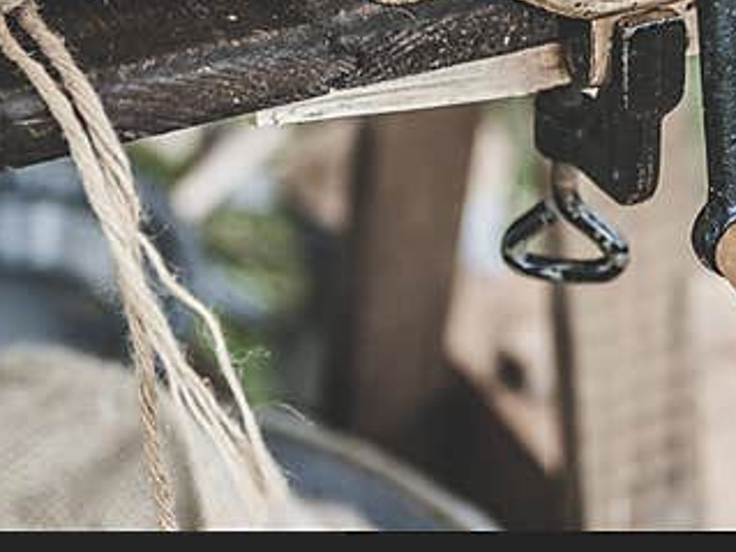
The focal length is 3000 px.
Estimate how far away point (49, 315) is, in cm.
133.8
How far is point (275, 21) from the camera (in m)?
0.827
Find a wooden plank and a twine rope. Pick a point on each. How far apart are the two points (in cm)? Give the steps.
Wooden plank: pixel (541, 63), depth ≈ 87.0 cm
Twine rope: pixel (146, 287), depth ≈ 80.4 cm
Gap in the image plane ≈ 11.9 cm
Depth gap = 87.0 − 80.4 = 6.6 cm
Total distance = √(gap in the image plane² + depth gap²) = √(11.9² + 6.6²) = 13.6 cm
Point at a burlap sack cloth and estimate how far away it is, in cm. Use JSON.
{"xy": [10, 458], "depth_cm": 111.3}
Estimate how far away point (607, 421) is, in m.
1.147
